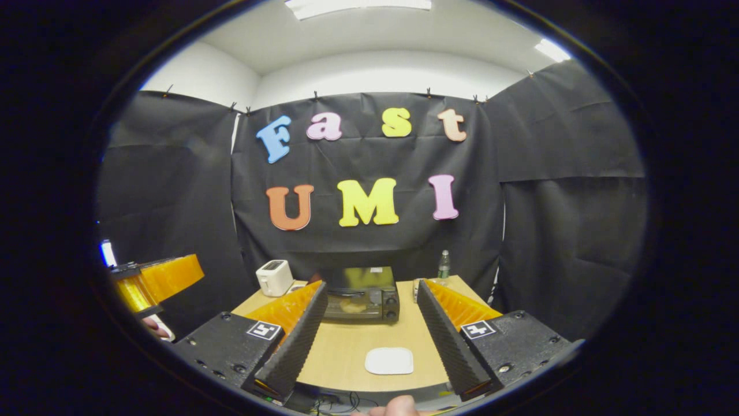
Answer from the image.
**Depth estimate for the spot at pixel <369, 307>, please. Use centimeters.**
60.7 cm.

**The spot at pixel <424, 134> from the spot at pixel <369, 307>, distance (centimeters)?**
119.7 cm.

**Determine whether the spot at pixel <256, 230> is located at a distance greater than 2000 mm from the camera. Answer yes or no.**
No.

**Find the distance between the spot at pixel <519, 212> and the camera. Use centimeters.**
93.1 cm.

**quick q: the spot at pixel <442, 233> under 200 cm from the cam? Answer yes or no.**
Yes.

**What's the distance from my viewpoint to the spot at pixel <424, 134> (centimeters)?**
113.7 cm.

